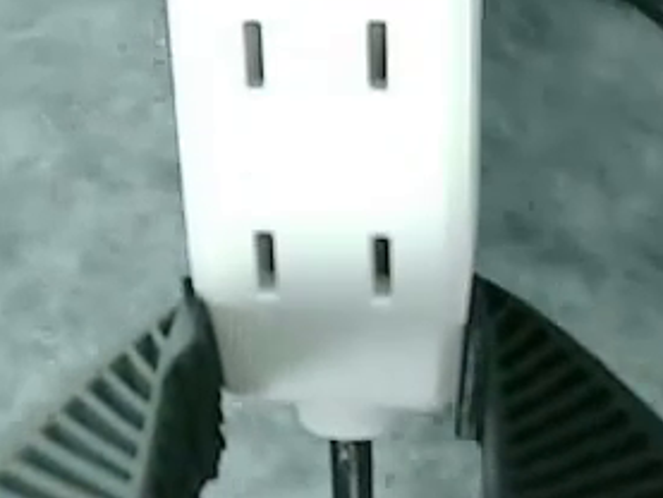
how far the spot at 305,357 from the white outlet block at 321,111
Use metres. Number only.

0.028

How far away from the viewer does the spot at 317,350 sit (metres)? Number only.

0.120

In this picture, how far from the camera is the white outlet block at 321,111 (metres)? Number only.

0.108

